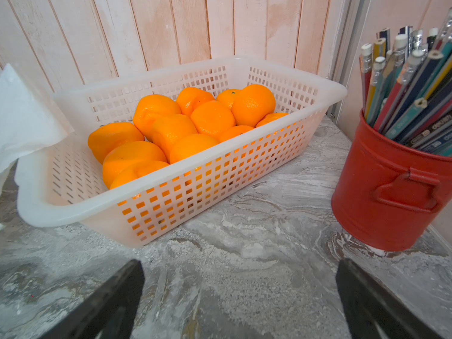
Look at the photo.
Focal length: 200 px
Horizontal move in the image needed to bring the basket at pixel x=65, y=195 to the orange at pixel x=254, y=104: right.
the on-screen vertical direction for getting the orange at pixel x=254, y=104 to the basket at pixel x=65, y=195 is down
the depth move for the basket at pixel x=65, y=195 to reach the orange at pixel x=254, y=104, relative to the camera, is farther
